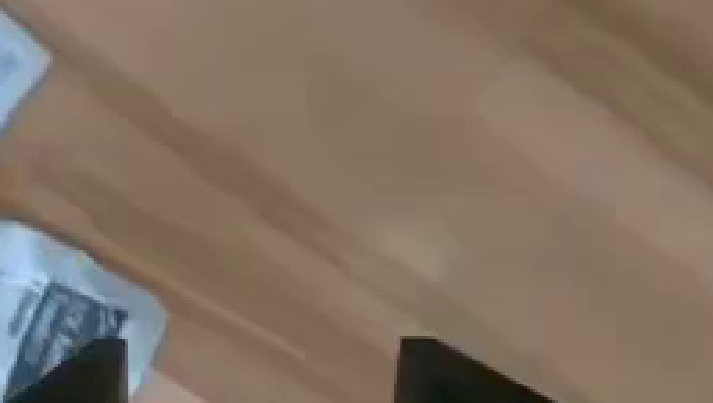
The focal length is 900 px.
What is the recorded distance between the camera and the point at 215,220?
0.197m

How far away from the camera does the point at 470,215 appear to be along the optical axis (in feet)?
0.661

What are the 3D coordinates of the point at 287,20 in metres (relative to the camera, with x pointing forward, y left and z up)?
(0.190, 0.015, 0.038)

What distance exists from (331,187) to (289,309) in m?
0.029

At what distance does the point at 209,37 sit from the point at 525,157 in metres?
0.071

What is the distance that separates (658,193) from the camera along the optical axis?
8.03 inches

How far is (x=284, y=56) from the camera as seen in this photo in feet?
0.628

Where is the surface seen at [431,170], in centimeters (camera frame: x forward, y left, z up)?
(19.9, -1.5, 0.6)

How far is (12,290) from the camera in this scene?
7.71 inches

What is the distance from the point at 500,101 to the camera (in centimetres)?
19.7

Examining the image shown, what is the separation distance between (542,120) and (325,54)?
0.047 m

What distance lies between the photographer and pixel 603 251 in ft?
0.675

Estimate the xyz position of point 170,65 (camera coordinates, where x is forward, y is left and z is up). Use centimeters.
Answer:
(19.0, 4.0, 2.9)

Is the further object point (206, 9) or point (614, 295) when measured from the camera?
point (614, 295)

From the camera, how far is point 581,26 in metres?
0.195

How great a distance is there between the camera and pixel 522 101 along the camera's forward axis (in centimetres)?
19.8

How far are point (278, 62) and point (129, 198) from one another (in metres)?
0.044

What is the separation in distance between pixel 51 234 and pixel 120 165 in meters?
0.023

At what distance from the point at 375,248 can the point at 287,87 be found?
0.132 ft
